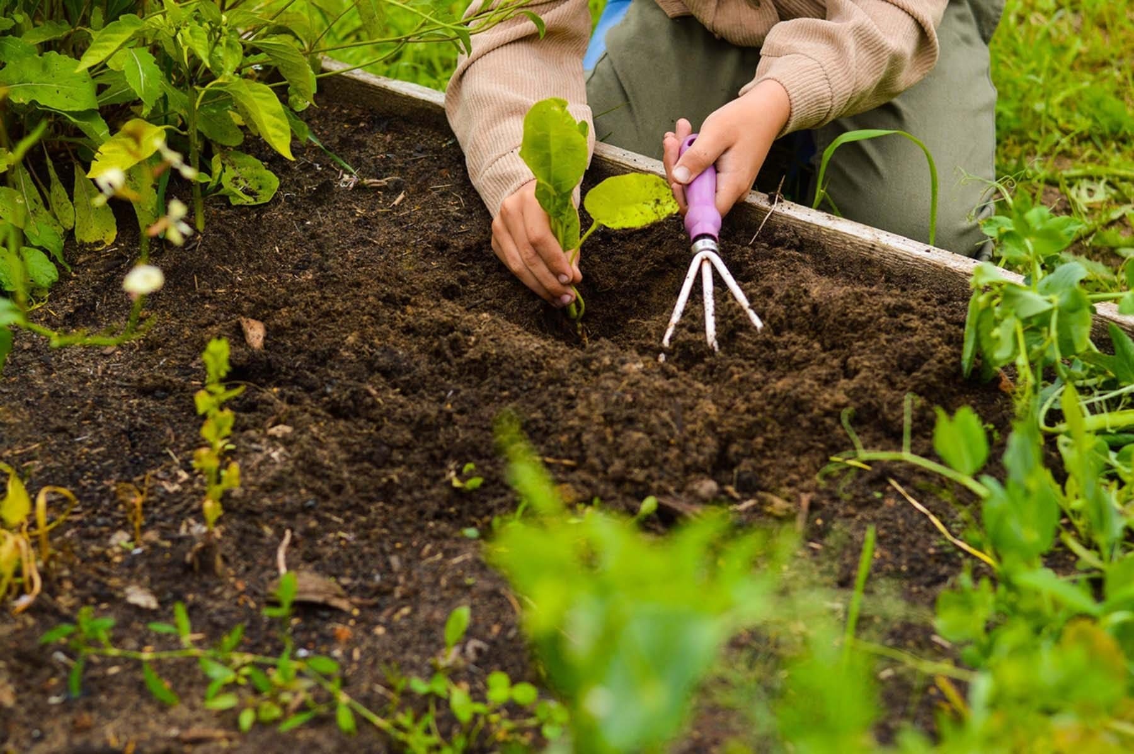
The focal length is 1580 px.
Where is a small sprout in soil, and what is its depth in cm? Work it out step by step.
Location: (215, 440)
Edge pixels: (215, 569), (218, 338)
Span in pixels = √((218 - 215)² + (569 - 338)²) = 231 px
Real span ≈ 16.4 cm
Depth = focal length · real span / span in pixels = 1580 · 16.4 / 231 = 112.2 cm
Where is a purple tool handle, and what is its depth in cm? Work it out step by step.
Location: (701, 201)
Edge pixels: (693, 134), (705, 235)
Span in pixels = √((705 - 693)² + (235 - 134)²) = 102 px
Real span ≈ 9.3 cm
Depth = focal length · real span / span in pixels = 1580 · 9.3 / 102 = 144.1 cm
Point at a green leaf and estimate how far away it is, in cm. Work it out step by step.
Location: (554, 145)
Edge pixels: (542, 100), (567, 194)
Span in pixels = √((567 - 542)² + (194 - 100)²) = 97 px
Real span ≈ 8.2 cm
Depth = focal length · real span / span in pixels = 1580 · 8.2 / 97 = 133.6 cm
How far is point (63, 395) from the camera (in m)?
1.307
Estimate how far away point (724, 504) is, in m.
1.201
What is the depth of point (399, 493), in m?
1.212
